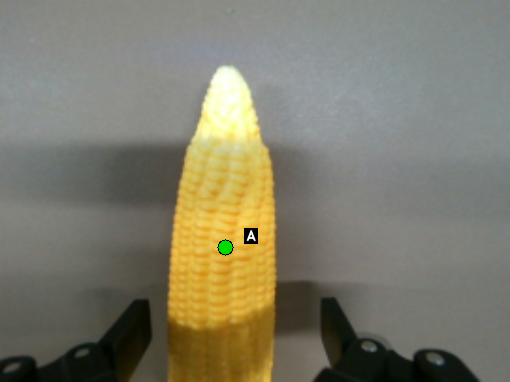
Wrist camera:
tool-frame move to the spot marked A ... left 0 cm, up 4 cm, back 4 cm
